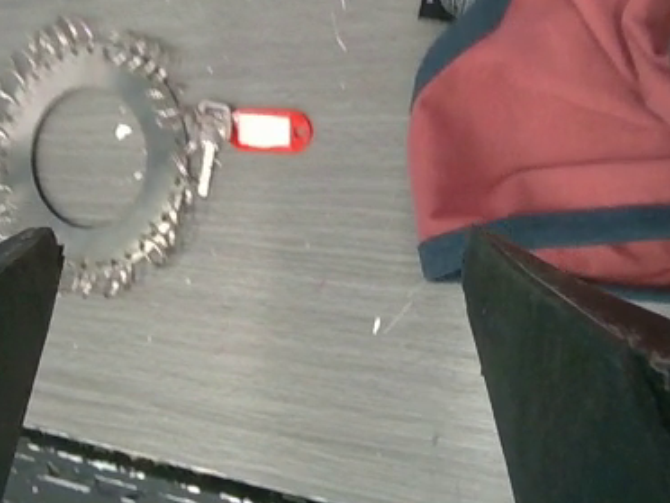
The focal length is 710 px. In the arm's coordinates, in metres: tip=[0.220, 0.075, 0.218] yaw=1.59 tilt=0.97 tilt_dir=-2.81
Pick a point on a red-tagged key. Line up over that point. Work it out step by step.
Red-tagged key: pixel (280, 130)
Spot straight below the gripper: (430, 208)
Offset right in the picture: about -0.086 m
Offset up in the picture: about 0.040 m
Picture right, in the arm's axes = (cos(yaw), sin(yaw)) = (cos(1.59), sin(1.59)) = (-0.019, 1.000)
Picture up, in the arm's axes = (-sin(yaw), cos(yaw)) = (-1.000, -0.019)
Move = offset right * picture right + offset up * picture up = -0.086 * (-0.019, 1.000) + 0.040 * (-1.000, -0.019) = (-0.038, -0.087) m
Target = tip + move = (0.220, 0.075) + (-0.038, -0.087) = (0.182, -0.012) m
Distance to move = sqrt((-0.038)^2 + (-0.087)^2) = 0.095 m
Lined up to begin with (within 0.02 m)? 0.095 >= 0.02, so no
